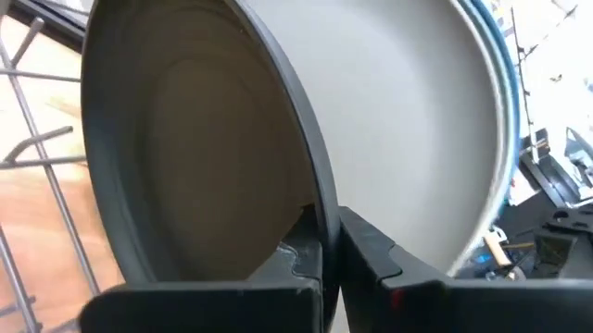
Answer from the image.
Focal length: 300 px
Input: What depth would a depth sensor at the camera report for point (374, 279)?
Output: approximately 2.5 in
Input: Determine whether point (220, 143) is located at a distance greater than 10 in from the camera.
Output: no
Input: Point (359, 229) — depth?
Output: approximately 3.3 in
